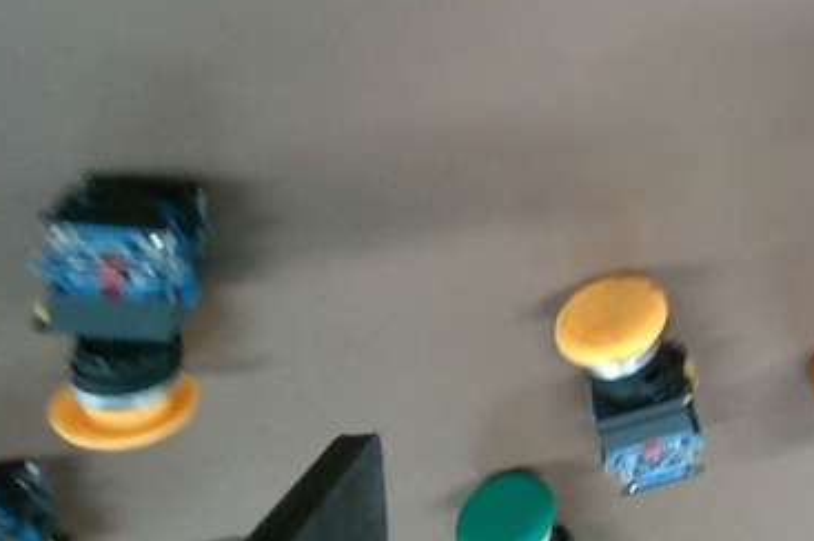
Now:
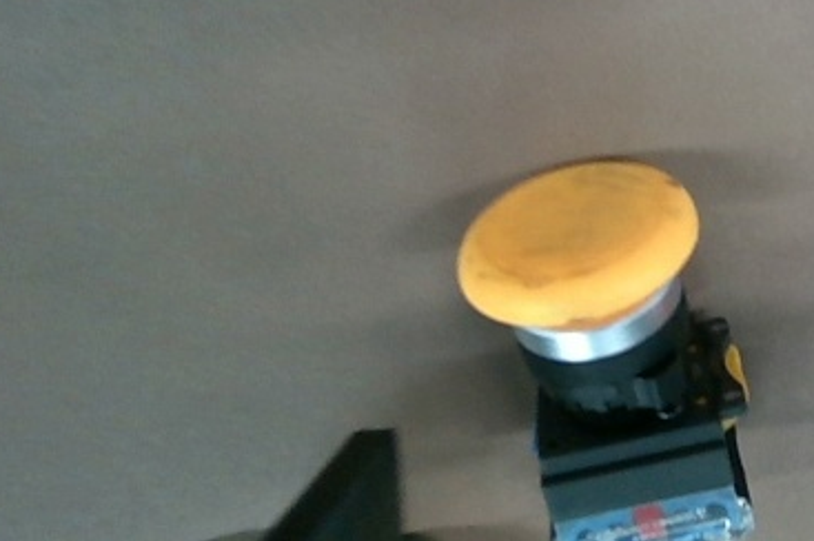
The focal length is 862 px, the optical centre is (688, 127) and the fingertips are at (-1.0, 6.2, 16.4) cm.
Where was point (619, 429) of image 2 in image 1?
[635, 405]
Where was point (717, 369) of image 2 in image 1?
[681, 372]
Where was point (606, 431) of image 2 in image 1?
[628, 407]
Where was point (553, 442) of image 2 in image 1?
[601, 413]
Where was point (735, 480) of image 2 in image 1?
[693, 425]
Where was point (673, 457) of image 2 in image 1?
[662, 417]
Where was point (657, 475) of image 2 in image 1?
[655, 426]
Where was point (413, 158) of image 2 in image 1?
[525, 282]
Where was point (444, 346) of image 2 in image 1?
[541, 369]
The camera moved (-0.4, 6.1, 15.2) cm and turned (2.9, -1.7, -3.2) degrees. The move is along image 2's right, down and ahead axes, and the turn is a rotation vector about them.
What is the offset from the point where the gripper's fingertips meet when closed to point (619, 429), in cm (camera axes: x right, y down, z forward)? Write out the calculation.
Match in image 1: (635, 405)
Lens distortion: small
With the camera's turn undone = (635, 405) rotated by (-2.9, 1.7, 3.2) degrees = (643, 451)
Shift in x = 643 - 619 = 24 px
Pixels from centre = 643 - 688 = -45 px
Depth = (focal length × move right - pixels from centre × move ahead) / shift = (862 × (-0.4) - (-45) × 15.2) / 24 = (-344.8 - (-684)) / 24 = 339.2 / 24 = 14.1 cm
Right of the camera = (x - centre x) × depth / focal length = (619 - 688) × 14.1 / 862 = -1.1 cm
Down from the camera = (y - centre y) × depth / focal length = (429 - 127) × 14.1 / 862 = 4.9 cm
From the fingertips = (right, down, depth) - fingertips = (-1.1, 4.9, 14.1) - (-1.0, 6.2, 16.4) = (-0.1, -1.3, -2.3) cm
Between the fingers? maybe
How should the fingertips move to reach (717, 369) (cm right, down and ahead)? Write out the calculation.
Match in image 1: (681, 372)
Lens distortion: small
With the camera's turn undone = (681, 372) rotated by (-2.9, 1.7, 3.2) degrees = (692, 420)
Shift in y = 420 - 369 = 51 px
Pixels from centre = 420 - 127 = 293 px
Depth = (focal length × move down - pixels from centre × move ahead) / shift = (862 × 6.1 - 293 × 15.2) / 51 = (5258.2 - 4453.6) / 51 = 804.6 / 51 = 15.8 cm
Right of the camera = (x - centre x) × depth / focal length = (717 - 688) × 15.8 / 862 = 0.5 cm
Down from the camera = (y - centre y) × depth / focal length = (369 - 127) × 15.8 / 862 = 4.4 cm
From the fingertips = (right, down, depth) - fingertips = (0.5, 4.4, 15.8) - (-1.0, 6.2, 16.4) = (1.5, -1.8, -0.6) cm
Between the fingers? maybe
